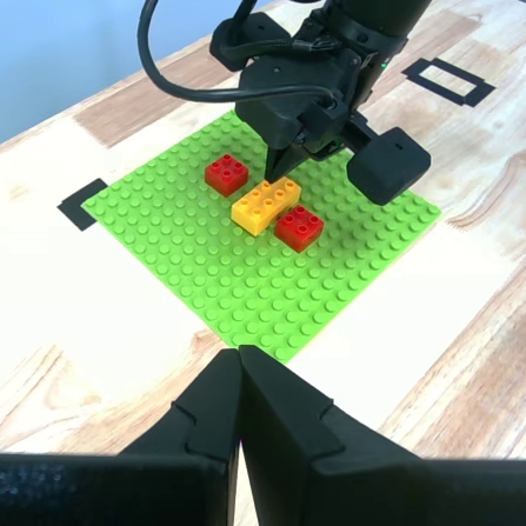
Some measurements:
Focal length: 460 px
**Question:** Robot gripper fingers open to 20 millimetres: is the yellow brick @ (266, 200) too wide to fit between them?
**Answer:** Yes

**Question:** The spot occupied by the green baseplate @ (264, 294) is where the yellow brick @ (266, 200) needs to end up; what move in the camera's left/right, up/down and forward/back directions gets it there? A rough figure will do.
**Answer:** Left by 7 millimetres, down by 86 millimetres, back by 30 millimetres

